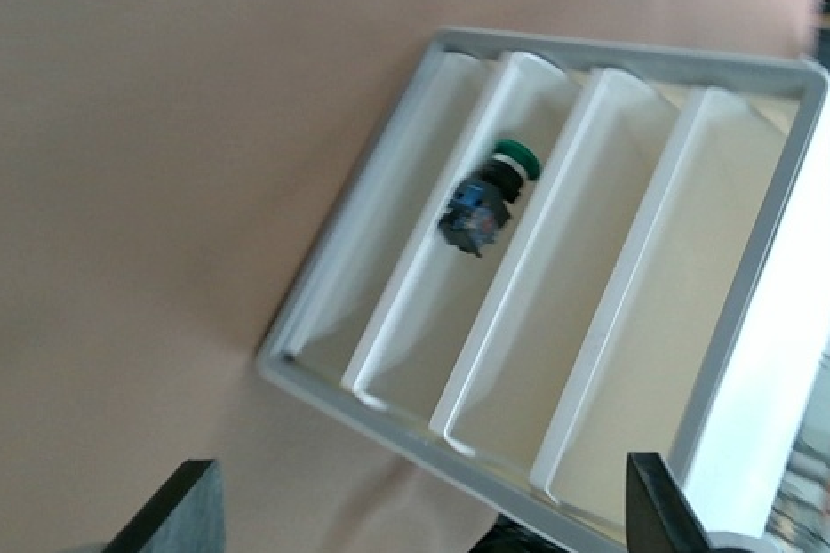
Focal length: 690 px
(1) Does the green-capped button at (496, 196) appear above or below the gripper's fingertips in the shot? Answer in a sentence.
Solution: In the shot, the green-capped button at (496, 196) is above the gripper's fingertips.
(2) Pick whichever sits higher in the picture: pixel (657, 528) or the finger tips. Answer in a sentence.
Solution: In the picture, the finger tips appear higher than pixel (657, 528).
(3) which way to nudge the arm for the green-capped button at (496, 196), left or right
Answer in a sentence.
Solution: To line up with the green-capped button at (496, 196), the gripper must shift right.
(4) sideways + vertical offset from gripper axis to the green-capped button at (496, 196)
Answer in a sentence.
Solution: Aligning the claw with the green-capped button at (496, 196) in gripper coordinates takes 2.7 cm to the right and 4.7 cm up.
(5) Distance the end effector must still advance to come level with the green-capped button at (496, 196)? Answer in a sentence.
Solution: Along the gripper's pointing direction, the green-capped button at (496, 196) lies ahead of the fingertips by 29.9 cm.
